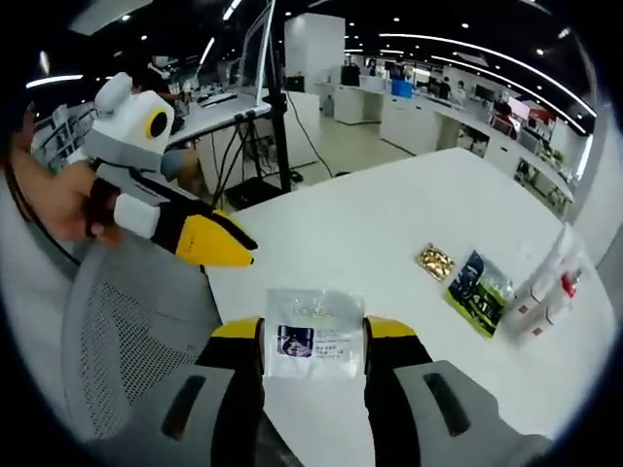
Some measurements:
Quick one: the small gold packet at (435,261) nearer the lens than the white table at (389,233)?
yes

I need to know which of the surface at (400,63) and the surface at (484,268) is farther from the camera.
the surface at (400,63)

What's the length of the vector from the dark green packet at (480,290) to the small gold packet at (435,261)? Use centimeters.
10 centimetres

So how far away from us is the dark green packet at (480,290) in this picture? Use centimeters.
25 centimetres

quick check: the surface at (404,182) or the surface at (310,280) closer to cam?
the surface at (310,280)

